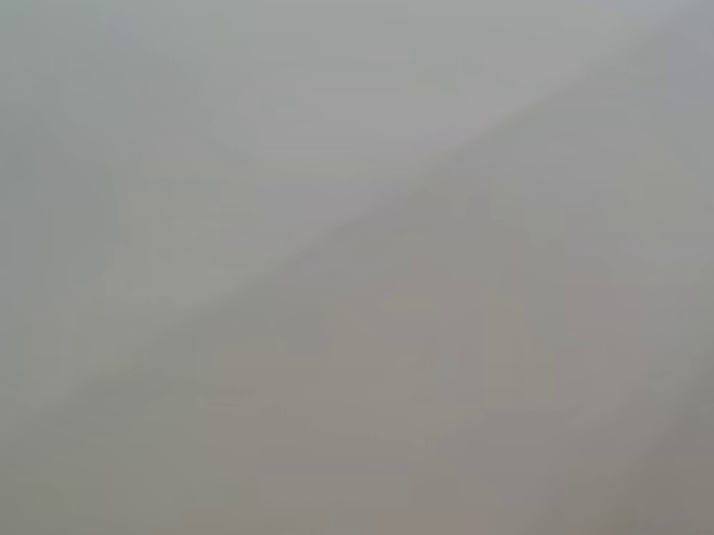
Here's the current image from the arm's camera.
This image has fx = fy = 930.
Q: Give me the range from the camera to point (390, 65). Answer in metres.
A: 0.419
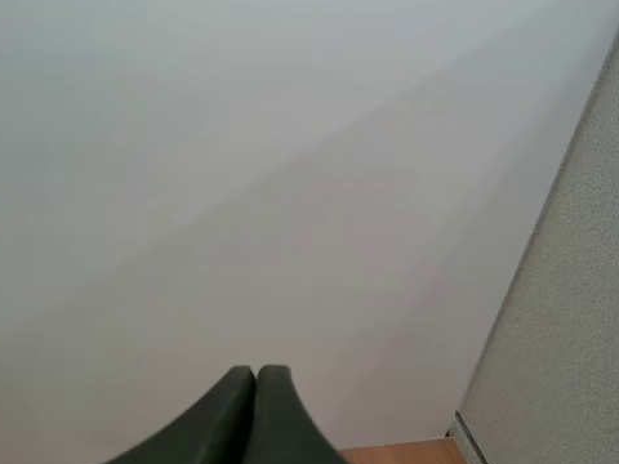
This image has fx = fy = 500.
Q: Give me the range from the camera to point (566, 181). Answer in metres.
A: 0.513
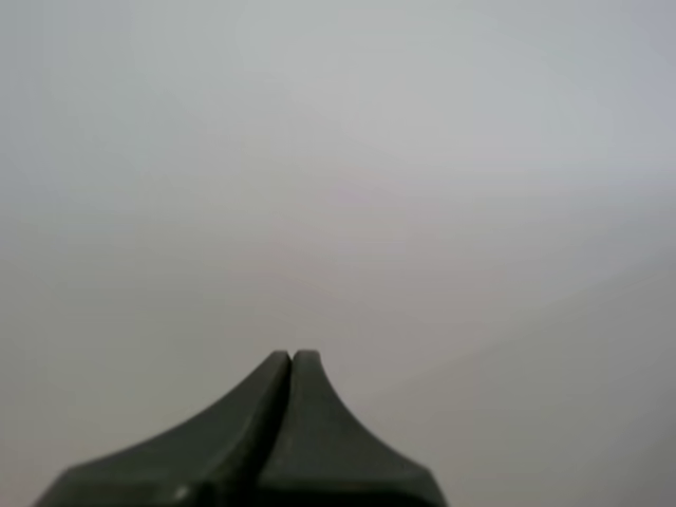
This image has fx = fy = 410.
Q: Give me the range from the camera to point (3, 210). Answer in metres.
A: 0.457
